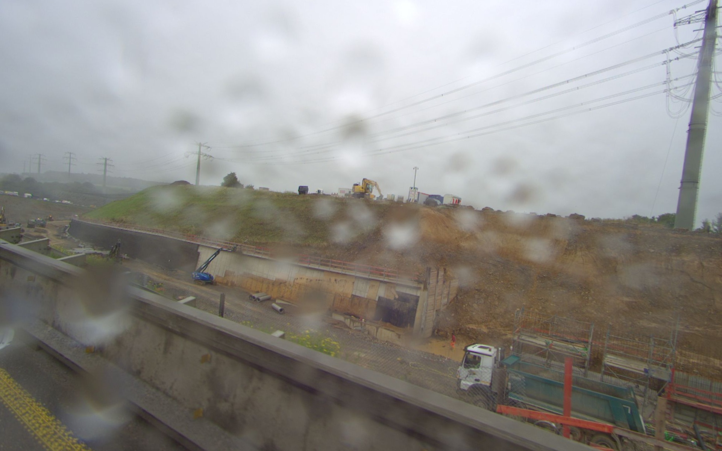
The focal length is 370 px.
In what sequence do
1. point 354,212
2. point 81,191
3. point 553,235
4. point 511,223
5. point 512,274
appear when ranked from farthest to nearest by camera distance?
point 354,212 > point 511,223 > point 553,235 > point 512,274 > point 81,191

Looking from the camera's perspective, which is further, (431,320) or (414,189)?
(414,189)

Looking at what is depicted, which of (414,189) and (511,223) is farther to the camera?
(414,189)

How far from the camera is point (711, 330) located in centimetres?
3703

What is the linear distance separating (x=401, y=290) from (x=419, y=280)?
242cm

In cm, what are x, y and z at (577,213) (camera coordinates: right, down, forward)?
(3300, -324, 5697)

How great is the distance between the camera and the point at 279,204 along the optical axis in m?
74.3

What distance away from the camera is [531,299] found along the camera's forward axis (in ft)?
146

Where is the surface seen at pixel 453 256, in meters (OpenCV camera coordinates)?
(11.89, 2.64, 48.64)

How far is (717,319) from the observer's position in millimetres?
39429

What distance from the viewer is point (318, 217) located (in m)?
63.9

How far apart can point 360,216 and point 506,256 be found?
74.1ft

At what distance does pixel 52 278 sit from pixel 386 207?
166 feet

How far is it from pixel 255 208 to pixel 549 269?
55428 millimetres

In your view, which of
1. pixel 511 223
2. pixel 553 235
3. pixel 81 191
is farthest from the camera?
pixel 511 223

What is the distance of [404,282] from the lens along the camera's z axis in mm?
39454

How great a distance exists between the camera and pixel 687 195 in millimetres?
79610

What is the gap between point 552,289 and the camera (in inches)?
1765

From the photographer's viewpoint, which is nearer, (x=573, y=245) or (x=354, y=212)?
(x=573, y=245)

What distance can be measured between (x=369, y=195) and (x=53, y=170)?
5858 cm

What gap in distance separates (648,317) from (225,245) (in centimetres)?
6101

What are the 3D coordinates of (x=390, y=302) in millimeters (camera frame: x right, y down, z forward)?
(3037, 7024, 40494)

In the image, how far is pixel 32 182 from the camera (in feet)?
36.8
